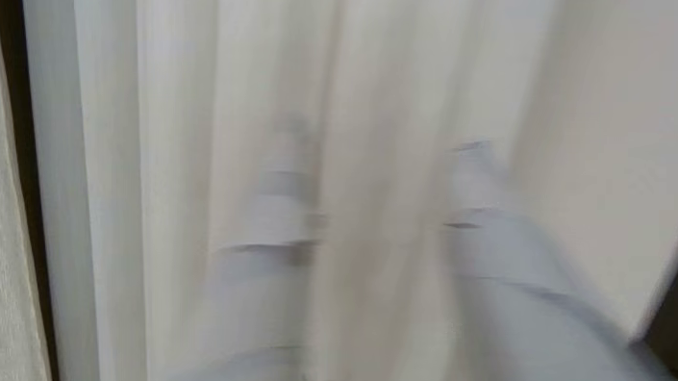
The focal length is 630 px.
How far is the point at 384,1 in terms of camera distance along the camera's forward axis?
27.5 centimetres

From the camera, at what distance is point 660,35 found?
0.29 meters

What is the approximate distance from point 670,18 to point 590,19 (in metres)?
0.03

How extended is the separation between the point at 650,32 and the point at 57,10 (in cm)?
28.0

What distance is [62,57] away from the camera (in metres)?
0.31

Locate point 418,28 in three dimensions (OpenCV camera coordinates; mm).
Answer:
(35, -71, 278)

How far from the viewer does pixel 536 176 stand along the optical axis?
34.8 centimetres

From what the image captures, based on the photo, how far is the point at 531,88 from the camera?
304 mm

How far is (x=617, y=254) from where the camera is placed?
345 millimetres

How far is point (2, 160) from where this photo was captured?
0.33 metres

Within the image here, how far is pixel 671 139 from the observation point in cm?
30.9

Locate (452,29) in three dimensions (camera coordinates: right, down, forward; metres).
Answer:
(0.050, -0.070, 0.277)

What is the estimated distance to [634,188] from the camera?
326 mm

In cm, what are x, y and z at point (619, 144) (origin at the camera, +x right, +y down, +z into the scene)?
(14.3, -2.3, 32.0)
